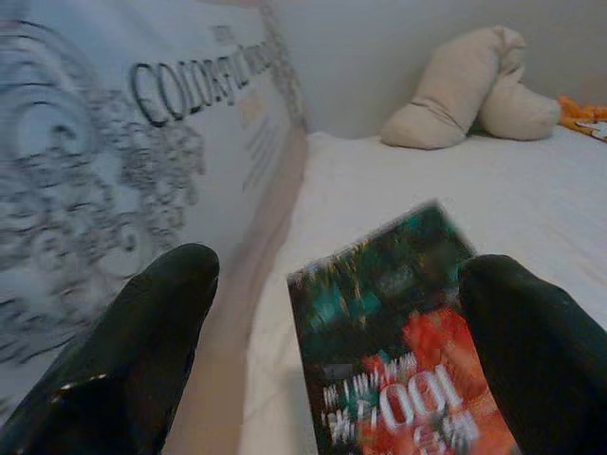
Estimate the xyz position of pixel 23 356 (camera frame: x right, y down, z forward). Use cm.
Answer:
(-13.4, 6.1, 18.2)

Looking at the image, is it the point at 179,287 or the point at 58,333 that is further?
the point at 58,333

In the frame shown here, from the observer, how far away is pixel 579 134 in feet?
3.558

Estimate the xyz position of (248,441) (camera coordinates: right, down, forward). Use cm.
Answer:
(-5.2, 19.0, 34.2)

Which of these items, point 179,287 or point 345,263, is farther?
point 345,263

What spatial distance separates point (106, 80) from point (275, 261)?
1.215 feet

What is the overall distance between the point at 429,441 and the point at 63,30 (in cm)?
34.4

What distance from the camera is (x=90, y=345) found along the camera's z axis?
62mm

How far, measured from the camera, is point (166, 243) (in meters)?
0.331

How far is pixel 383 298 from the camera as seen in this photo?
0.282 meters

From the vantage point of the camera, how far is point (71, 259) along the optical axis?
222 mm

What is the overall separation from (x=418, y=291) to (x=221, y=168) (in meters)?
0.311

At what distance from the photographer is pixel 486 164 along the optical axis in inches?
36.65

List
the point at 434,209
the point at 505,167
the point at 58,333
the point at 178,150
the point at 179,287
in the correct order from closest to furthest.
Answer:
the point at 179,287
the point at 58,333
the point at 434,209
the point at 178,150
the point at 505,167

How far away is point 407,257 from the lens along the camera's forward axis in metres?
0.293

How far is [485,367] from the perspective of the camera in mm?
90

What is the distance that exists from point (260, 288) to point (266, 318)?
6.1 cm
